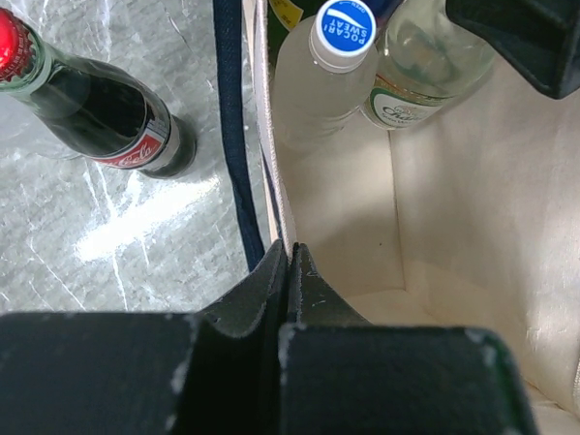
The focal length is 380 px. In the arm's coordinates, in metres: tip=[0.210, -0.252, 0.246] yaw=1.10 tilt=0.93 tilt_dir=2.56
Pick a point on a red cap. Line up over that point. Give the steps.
Red cap: at (14, 35)
Where the gripper would land: (271, 232)
Gap right in the image ≈ -0.099 m
Gap up in the image ≈ 0.074 m
Image right, in the arm's axes = (cos(yaw), sin(yaw)) = (cos(1.10), sin(1.10)) = (0.454, 0.891)
Image up, in the arm's axes = (-sin(yaw), cos(yaw)) = (-0.891, 0.454)
Move = gap right · image right + gap up · image up = -0.099 · (0.454, 0.891) + 0.074 · (-0.891, 0.454) = (-0.111, -0.055) m
Goal = tip + move = (0.210, -0.252) + (-0.111, -0.055) = (0.099, -0.307) m
Distance to move = √((-0.111)² + (-0.055)²) = 0.124 m
Lined up before the move (within 0.02 m)? 0.124 ≥ 0.02, so no
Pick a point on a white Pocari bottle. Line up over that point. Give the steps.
White Pocari bottle: at (327, 57)
Where the gripper would land: (271, 232)
Gap right in the image ≈ 0.018 m
Gap up in the image ≈ 0.089 m
Image right, in the arm's axes = (cos(yaw), sin(yaw)) = (cos(1.10), sin(1.10)) = (0.454, 0.891)
Image up, in the arm's axes = (-sin(yaw), cos(yaw)) = (-0.891, 0.454)
Move = gap right · image right + gap up · image up = 0.018 · (0.454, 0.891) + 0.089 · (-0.891, 0.454) = (-0.071, 0.056) m
Goal = tip + move = (0.210, -0.252) + (-0.071, 0.056) = (0.139, -0.196) m
Distance to move = √((-0.071)² + 0.056²) = 0.090 m
Lined up before the move (within 0.02 m)? 0.090 ≥ 0.02, so no
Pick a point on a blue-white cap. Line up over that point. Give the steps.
Blue-white cap: at (343, 33)
Where the gripper would land: (271, 232)
Gap right in the image ≈ 0.024 m
Gap up in the image ≈ 0.099 m
Image right, in the arm's axes = (cos(yaw), sin(yaw)) = (cos(1.10), sin(1.10)) = (0.454, 0.891)
Image up, in the arm's axes = (-sin(yaw), cos(yaw)) = (-0.891, 0.454)
Move = gap right · image right + gap up · image up = 0.024 · (0.454, 0.891) + 0.099 · (-0.891, 0.454) = (-0.077, 0.066) m
Goal = tip + move = (0.210, -0.252) + (-0.077, 0.066) = (0.133, -0.186) m
Distance to move = √((-0.077)² + 0.066²) = 0.101 m
Lined up before the move (within 0.02 m)? 0.101 ≥ 0.02, so no
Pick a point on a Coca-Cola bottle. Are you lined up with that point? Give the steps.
Coca-Cola bottle: at (102, 112)
Where the gripper would land: (271, 232)
Gap right in the image ≈ -0.093 m
Gap up in the image ≈ 0.065 m
Image right, in the arm's axes = (cos(yaw), sin(yaw)) = (cos(1.10), sin(1.10)) = (0.454, 0.891)
Image up, in the arm's axes = (-sin(yaw), cos(yaw)) = (-0.891, 0.454)
Move = gap right · image right + gap up · image up = -0.093 · (0.454, 0.891) + 0.065 · (-0.891, 0.454) = (-0.100, -0.053) m
Goal = tip + move = (0.210, -0.252) + (-0.100, -0.053) = (0.110, -0.305) m
Distance to move = √((-0.100)² + (-0.053)²) = 0.113 m
Lined up (within 0.02 m)? 0.113 ≥ 0.02, so no
